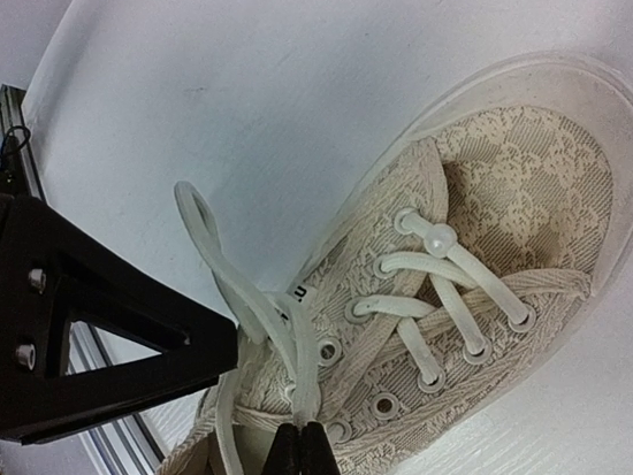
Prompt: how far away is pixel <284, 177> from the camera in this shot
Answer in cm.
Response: ~20.6 cm.

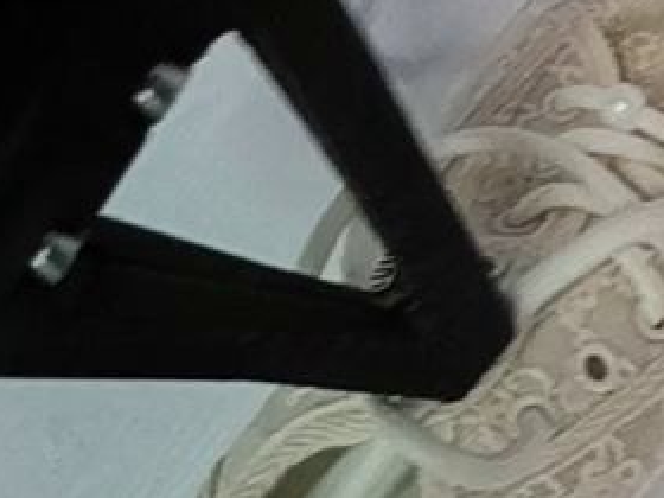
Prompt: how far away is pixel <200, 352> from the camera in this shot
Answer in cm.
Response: ~9.7 cm.

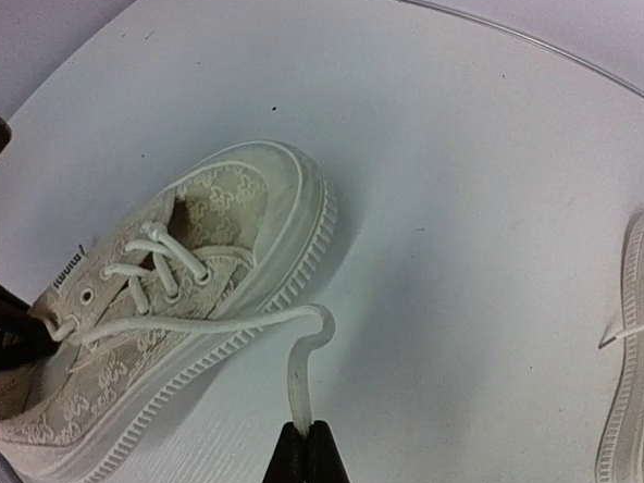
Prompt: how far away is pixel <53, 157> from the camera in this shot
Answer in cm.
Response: ~37.2 cm.

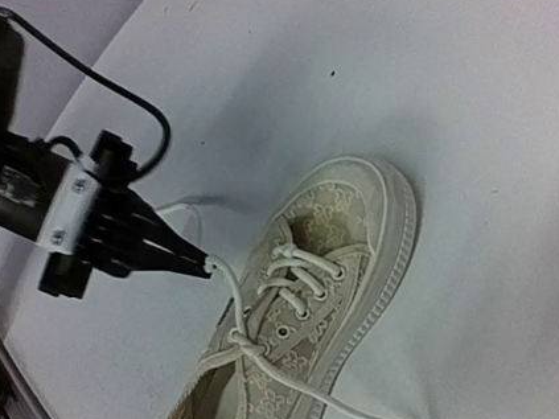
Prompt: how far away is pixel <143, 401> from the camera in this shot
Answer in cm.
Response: ~36.0 cm.

